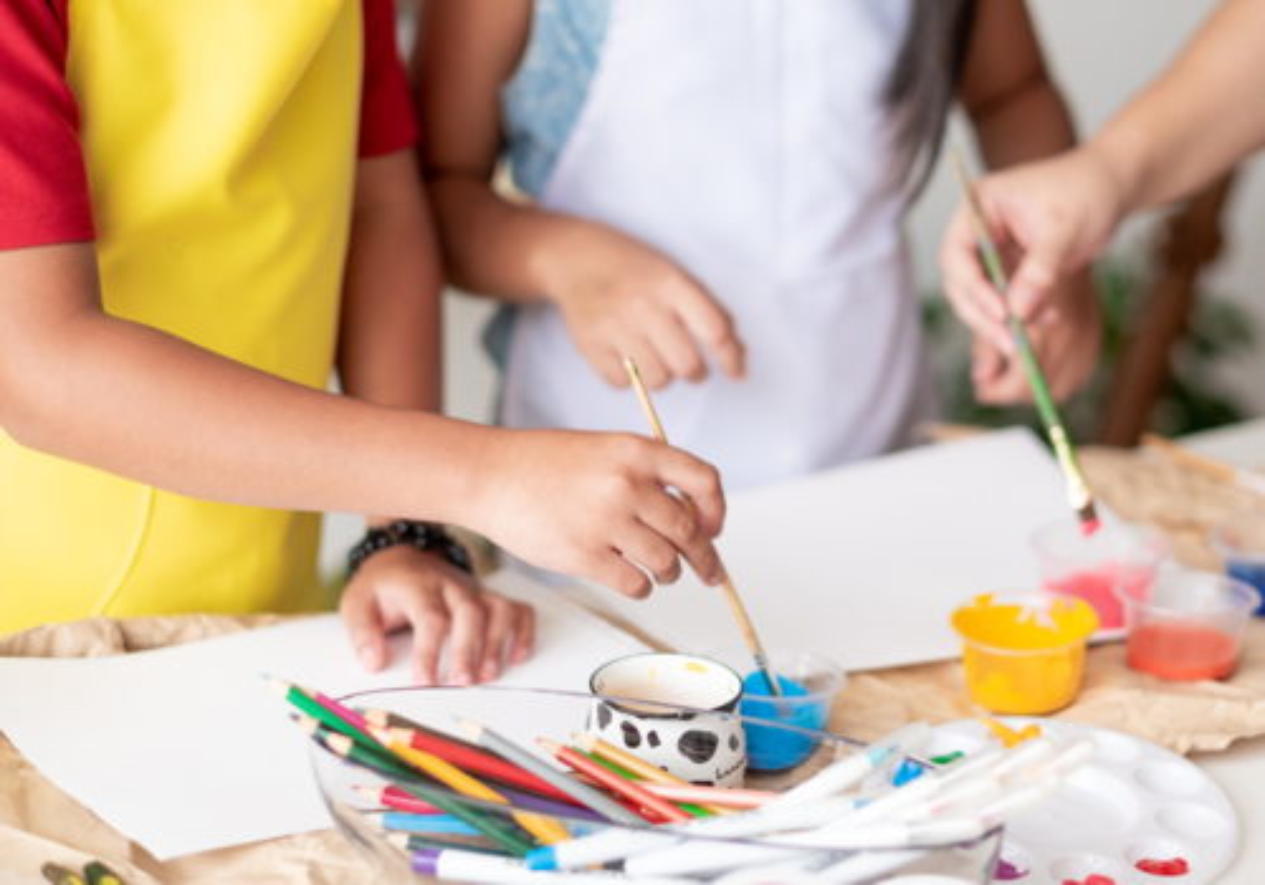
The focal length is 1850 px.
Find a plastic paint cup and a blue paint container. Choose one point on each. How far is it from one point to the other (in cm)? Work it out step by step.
Plastic paint cup: pixel (1023, 651), depth ≈ 84.9 cm
Blue paint container: pixel (788, 709), depth ≈ 81.5 cm
Difference in the image plane ≈ 11.3 cm
Depth difference = 84.9 - 81.5 = 3.4 cm
Total distance = sqrt(difference in the image plane^2 + depth difference^2) = sqrt(11.3^2 + 3.4^2) = 11.8 cm
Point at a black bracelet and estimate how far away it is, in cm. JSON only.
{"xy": [411, 537], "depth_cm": 96.2}
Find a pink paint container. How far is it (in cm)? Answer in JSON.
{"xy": [1099, 567], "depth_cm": 96.2}
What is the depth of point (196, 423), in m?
0.785
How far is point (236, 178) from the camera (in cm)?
89.9
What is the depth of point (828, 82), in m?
1.137
